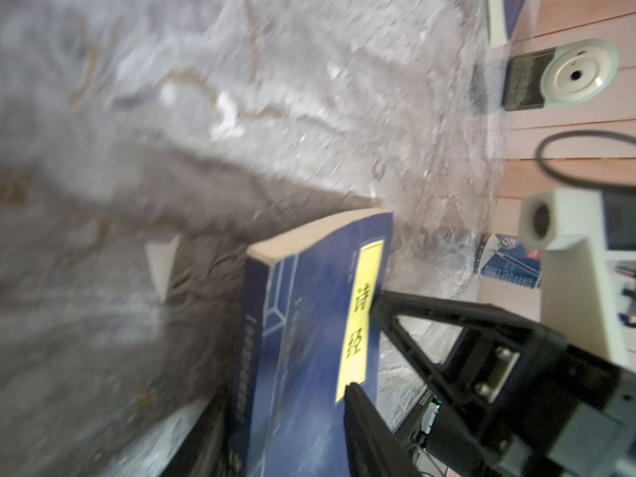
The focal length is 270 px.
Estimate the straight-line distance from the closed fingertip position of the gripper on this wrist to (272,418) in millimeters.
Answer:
11

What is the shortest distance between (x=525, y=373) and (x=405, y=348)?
56 mm

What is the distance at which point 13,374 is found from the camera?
5.4 centimetres

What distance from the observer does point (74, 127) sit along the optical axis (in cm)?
5.6

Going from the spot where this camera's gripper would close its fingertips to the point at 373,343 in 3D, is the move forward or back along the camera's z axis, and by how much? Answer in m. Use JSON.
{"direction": "forward", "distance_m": 0.080}

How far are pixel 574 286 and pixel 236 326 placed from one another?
177 millimetres

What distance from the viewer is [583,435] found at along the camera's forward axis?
0.124m

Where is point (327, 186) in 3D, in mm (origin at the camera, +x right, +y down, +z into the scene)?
(4, -23, 130)

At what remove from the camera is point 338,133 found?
12.9 centimetres

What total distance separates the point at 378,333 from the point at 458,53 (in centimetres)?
20.7

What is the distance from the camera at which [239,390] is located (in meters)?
0.075

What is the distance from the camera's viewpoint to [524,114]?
506 mm

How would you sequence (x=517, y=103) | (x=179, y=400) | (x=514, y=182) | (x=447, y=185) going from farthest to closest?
1. (x=514, y=182)
2. (x=517, y=103)
3. (x=447, y=185)
4. (x=179, y=400)

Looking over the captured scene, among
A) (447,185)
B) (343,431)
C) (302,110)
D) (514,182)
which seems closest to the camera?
(302,110)

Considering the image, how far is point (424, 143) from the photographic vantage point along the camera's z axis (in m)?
0.206

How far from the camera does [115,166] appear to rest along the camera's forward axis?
64mm

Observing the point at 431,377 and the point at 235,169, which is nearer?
the point at 235,169

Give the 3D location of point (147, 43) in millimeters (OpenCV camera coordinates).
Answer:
(-44, -47, 65)

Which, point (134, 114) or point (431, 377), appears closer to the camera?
point (134, 114)

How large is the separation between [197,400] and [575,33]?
0.663 meters

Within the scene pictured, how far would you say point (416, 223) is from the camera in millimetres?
226

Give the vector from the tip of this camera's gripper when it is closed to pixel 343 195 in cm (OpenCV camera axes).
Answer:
(2.3, -7.3, 4.8)

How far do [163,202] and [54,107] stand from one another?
0.030 m

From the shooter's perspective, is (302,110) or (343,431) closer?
(302,110)

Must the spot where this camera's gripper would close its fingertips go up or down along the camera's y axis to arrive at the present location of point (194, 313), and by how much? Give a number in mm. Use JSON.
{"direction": "up", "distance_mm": 28}

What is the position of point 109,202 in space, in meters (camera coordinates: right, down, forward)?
(-0.054, -0.009, 0.064)

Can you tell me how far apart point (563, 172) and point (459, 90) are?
1.264 feet
